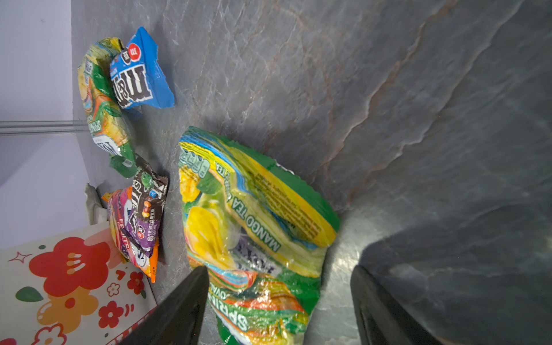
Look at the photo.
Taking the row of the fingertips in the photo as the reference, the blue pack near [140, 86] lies above it.
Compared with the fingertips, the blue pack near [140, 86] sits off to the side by 125 millimetres left.
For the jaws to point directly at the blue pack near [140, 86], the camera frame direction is up.
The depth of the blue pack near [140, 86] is 177 millimetres.
